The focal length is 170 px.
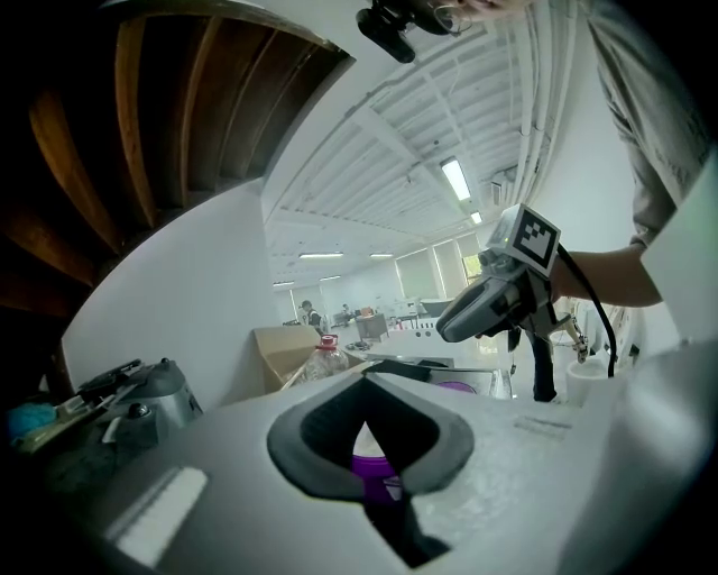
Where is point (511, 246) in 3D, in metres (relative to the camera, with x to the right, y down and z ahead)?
(0.160, -0.045, 0.142)

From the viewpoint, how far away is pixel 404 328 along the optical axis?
10.900 ft

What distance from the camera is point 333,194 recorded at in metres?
2.127

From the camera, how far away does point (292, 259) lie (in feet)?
12.837

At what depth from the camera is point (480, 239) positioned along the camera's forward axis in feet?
13.322

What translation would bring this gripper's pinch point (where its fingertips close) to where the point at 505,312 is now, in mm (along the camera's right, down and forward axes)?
(164, -25, 53)

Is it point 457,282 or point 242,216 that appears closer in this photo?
point 242,216

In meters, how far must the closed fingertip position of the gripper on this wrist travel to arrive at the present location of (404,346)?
3.348

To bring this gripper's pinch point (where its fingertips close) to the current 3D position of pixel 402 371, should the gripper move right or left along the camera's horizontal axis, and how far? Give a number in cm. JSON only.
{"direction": "right", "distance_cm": 16.9}

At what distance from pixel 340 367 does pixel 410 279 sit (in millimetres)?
4381

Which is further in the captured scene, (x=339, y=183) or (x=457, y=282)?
(x=457, y=282)

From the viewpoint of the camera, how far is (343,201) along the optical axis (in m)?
2.356

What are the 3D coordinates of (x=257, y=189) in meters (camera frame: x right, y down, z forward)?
(-0.978, -0.954, 1.336)

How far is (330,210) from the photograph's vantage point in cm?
252.0

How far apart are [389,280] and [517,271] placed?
16.090 ft

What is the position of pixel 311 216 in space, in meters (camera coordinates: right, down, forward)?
(-0.757, -1.136, 2.465)

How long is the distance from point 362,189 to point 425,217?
1.973m

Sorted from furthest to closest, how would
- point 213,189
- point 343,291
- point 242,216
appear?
point 343,291
point 242,216
point 213,189

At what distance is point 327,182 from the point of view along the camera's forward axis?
72.26 inches

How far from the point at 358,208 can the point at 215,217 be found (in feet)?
6.928

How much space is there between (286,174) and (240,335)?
139.1 cm

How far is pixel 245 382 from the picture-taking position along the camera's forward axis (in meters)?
1.042

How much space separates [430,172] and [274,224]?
206.8 cm

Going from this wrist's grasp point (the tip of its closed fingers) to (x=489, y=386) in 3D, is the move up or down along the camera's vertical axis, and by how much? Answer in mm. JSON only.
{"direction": "down", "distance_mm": 233}

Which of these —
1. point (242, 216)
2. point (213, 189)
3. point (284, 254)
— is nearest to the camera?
point (213, 189)

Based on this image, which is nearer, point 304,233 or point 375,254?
point 304,233

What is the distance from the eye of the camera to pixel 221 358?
0.956 meters
